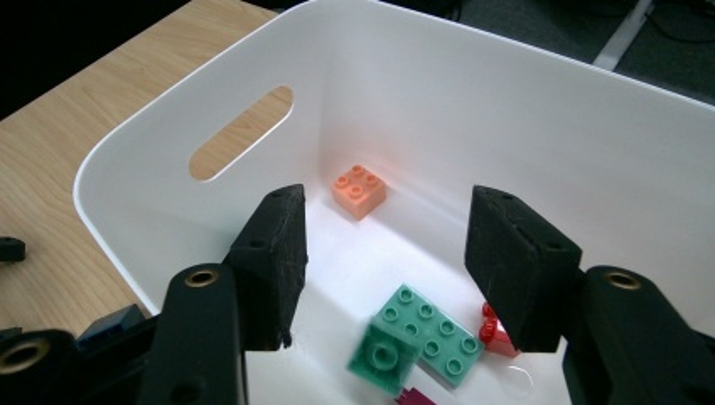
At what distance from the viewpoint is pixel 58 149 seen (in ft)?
1.276

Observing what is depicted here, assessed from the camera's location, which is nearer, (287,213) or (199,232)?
(287,213)

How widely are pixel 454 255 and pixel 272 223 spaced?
209mm

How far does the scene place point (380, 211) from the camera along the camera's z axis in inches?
11.59

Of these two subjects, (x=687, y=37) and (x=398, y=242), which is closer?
(x=398, y=242)

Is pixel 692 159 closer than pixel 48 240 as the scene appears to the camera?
Yes

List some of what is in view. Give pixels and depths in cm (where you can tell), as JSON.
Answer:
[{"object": "peach brick", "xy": [360, 191], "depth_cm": 27.7}, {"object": "smaller green brick", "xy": [385, 358], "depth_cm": 22.3}, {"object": "red brick", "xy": [493, 328]}, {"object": "green plate", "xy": [430, 334], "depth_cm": 23.1}]

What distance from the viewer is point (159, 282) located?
0.495 ft

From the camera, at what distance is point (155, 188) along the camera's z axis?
19.3 cm

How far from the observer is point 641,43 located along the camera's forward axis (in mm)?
1350

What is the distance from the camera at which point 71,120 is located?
1.353 feet

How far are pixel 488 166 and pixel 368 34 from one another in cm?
10.9

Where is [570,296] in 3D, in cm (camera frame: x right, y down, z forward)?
(4.3, 1.9, 7.3)

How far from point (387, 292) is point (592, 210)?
13.8 centimetres

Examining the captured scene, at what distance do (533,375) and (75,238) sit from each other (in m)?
0.378

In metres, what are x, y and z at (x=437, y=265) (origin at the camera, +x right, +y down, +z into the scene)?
(0.060, 0.046, 0.268)

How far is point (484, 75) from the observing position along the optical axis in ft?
0.620

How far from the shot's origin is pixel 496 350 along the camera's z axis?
226mm
